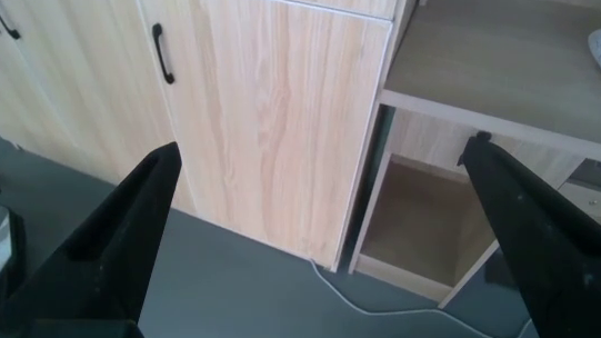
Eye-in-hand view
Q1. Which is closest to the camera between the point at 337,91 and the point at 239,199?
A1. The point at 337,91.

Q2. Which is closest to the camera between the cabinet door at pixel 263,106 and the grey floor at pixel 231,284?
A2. The cabinet door.

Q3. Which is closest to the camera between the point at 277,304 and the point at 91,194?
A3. The point at 277,304.

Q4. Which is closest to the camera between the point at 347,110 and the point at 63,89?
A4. The point at 347,110.

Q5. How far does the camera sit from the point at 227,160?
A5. 0.858 m.

